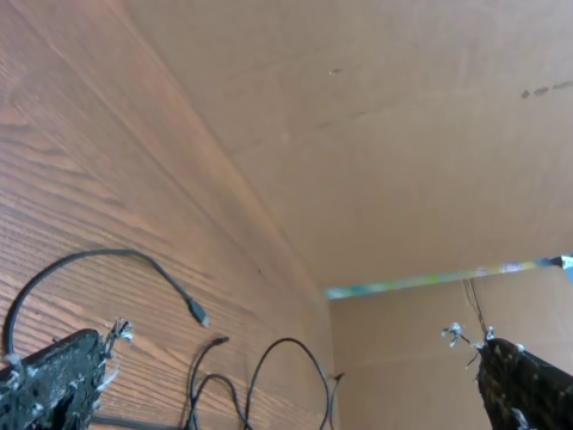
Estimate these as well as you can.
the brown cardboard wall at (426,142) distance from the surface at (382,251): 41 centimeters
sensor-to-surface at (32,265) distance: 29 centimeters
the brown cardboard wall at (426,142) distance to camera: 71 centimeters
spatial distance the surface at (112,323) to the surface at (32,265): 9 centimeters
